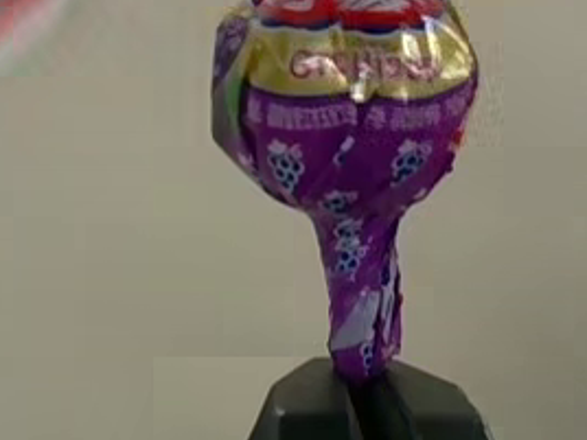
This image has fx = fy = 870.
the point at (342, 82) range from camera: 8.5 centimetres
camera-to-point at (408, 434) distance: 7.4 centimetres
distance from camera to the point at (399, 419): 7.8 centimetres
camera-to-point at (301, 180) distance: 8.6 centimetres
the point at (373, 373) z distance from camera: 8.9 centimetres
